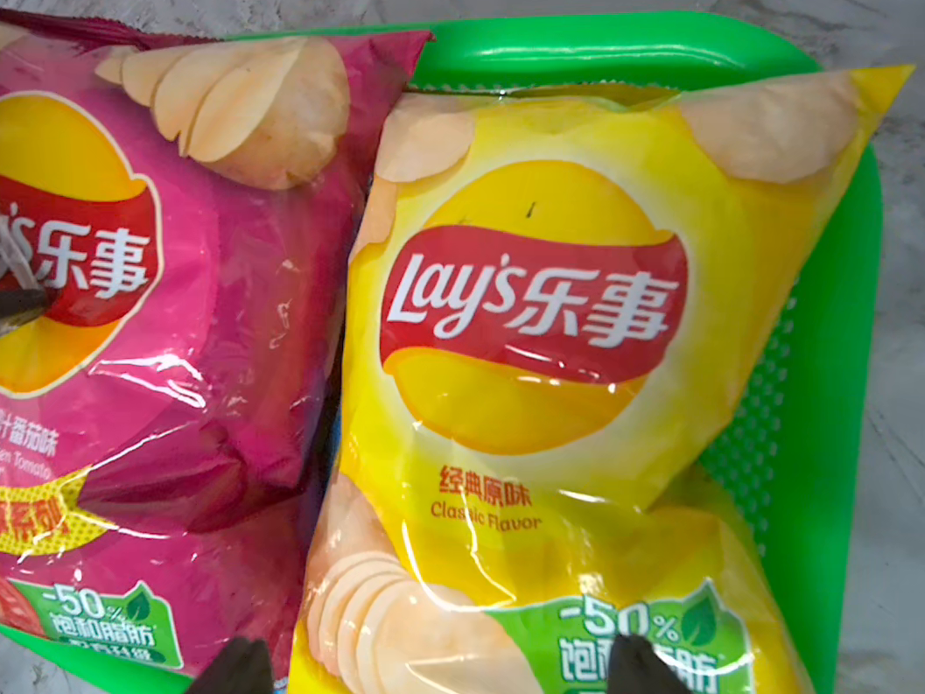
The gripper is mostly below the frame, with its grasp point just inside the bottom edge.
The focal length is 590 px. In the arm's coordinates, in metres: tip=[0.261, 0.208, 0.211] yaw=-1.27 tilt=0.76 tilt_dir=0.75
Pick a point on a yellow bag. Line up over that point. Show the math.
Yellow bag: at (587, 240)
Going straight down, the gripper lands at: (523, 597)
Gap right in the image ≈ 0.019 m
Gap up in the image ≈ 0.081 m
Image right, in the arm's axes = (cos(yaw), sin(yaw)) = (cos(-1.27), sin(-1.27)) = (0.296, -0.955)
Image up, in the arm's axes = (-sin(yaw), cos(yaw)) = (0.955, 0.296)
Move = gap right * image right + gap up * image up = 0.019 * (0.296, -0.955) + 0.081 * (0.955, 0.296) = (0.083, 0.006) m
Goal = tip + move = (0.261, 0.208) + (0.083, 0.006) = (0.344, 0.214) m
Length of the move = sqrt(0.083^2 + 0.006^2) = 0.083 m
Already lined up (within 0.02 m)? 0.083 >= 0.02, so no
